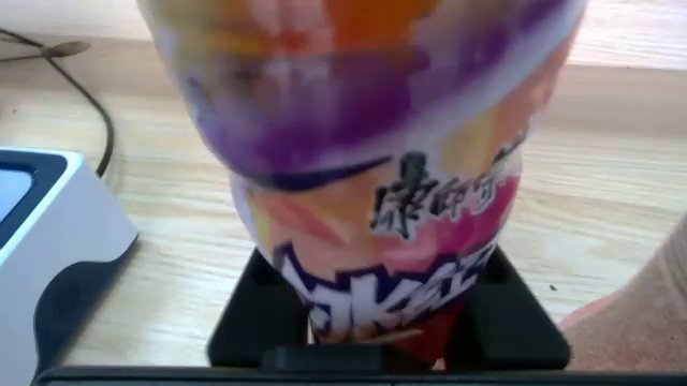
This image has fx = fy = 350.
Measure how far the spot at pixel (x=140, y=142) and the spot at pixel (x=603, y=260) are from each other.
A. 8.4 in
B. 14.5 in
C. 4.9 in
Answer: B
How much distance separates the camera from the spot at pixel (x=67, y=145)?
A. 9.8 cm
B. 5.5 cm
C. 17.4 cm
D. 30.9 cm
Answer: D
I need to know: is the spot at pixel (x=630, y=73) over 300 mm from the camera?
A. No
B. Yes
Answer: B
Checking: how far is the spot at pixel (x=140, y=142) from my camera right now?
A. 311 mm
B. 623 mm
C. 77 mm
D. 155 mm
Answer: A
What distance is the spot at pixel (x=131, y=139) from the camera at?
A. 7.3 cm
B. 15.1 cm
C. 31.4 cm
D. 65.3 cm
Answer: C
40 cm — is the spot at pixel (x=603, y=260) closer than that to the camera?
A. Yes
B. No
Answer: A
